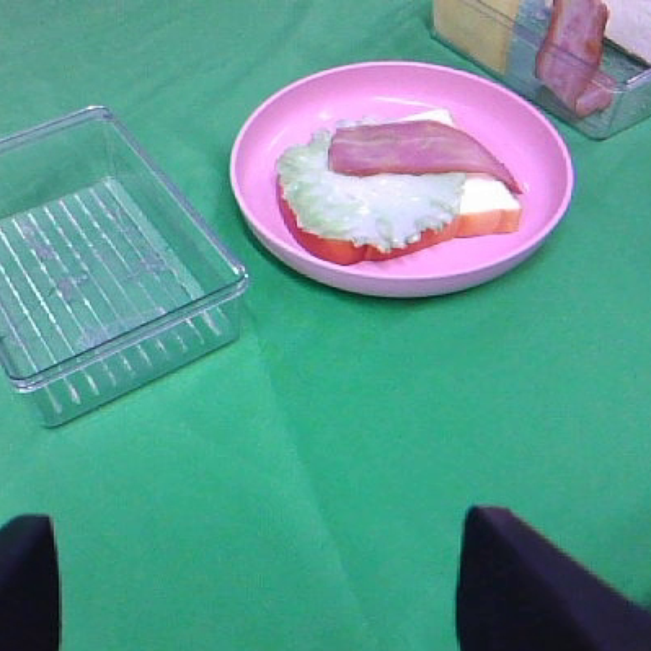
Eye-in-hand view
the bacon strip located at (418, 146) sideways distance from gripper:
0.11 m to the right
range to the bacon strip located at (418, 146):
0.51 m
